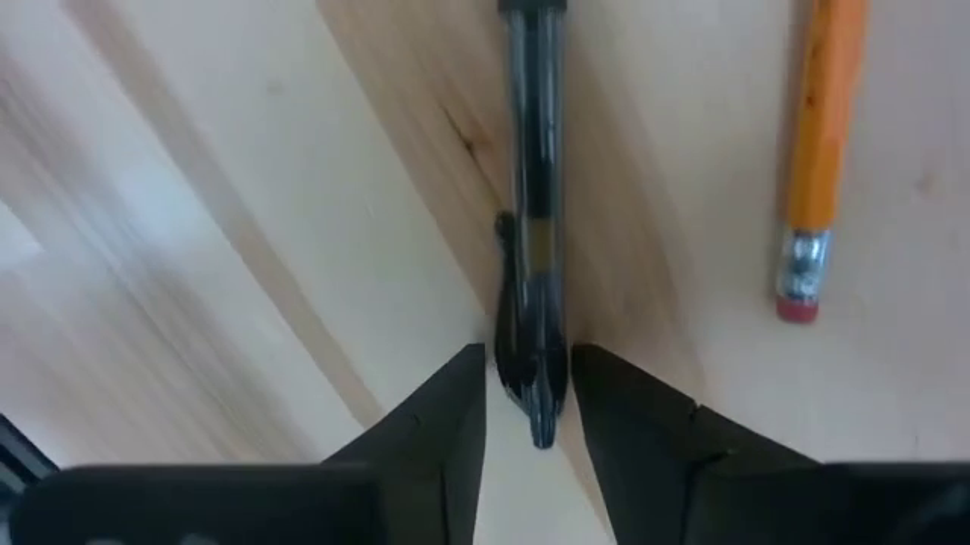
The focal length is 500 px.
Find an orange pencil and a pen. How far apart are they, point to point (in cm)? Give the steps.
Orange pencil: at (820, 152), depth ~ 7.9 cm
Pen: at (532, 227), depth ~ 8.6 cm
Offset in the image plane ~ 4.7 cm
Depth offset = 8.6 - 7.9 = 0.7 cm
Total distance = sqrt(offset in the image plane**2 + depth offset**2) = sqrt(4.7**2 + 0.7**2) = 4.8 cm
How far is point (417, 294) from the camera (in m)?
0.096
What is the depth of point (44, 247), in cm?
9.8
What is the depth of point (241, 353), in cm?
10.4
